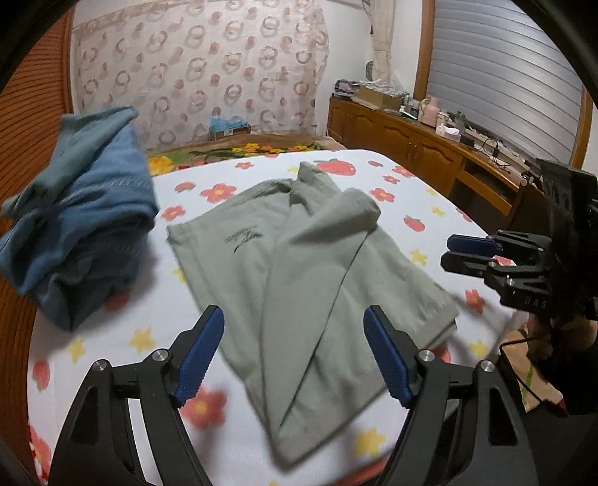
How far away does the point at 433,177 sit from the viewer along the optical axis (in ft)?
3.905

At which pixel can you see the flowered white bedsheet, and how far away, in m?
(411, 209), 0.309 m

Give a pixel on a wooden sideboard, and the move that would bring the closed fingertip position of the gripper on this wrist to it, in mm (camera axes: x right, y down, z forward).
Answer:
(411,150), offset (775, -708, 1147)

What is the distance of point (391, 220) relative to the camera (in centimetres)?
28.2

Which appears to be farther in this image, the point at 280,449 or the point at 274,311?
the point at 274,311

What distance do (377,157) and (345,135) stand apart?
161.6 cm

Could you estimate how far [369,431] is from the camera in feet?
0.365

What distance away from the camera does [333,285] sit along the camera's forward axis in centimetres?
18.6

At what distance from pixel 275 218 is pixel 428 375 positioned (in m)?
0.220

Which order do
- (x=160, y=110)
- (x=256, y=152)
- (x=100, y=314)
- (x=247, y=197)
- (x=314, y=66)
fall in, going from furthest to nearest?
(x=314, y=66) > (x=160, y=110) > (x=256, y=152) > (x=247, y=197) > (x=100, y=314)

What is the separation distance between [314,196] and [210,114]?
183.2cm

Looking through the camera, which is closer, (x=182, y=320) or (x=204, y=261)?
(x=182, y=320)

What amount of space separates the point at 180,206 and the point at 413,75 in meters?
2.061

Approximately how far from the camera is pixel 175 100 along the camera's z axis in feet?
4.485

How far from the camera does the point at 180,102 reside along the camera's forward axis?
1.400 meters

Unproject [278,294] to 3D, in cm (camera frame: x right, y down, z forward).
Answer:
(-1.2, 3.2, 17.8)

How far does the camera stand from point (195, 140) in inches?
65.70

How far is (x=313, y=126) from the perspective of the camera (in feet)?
6.374

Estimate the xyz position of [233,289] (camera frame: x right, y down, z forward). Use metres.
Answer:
(-0.049, 0.030, 0.185)
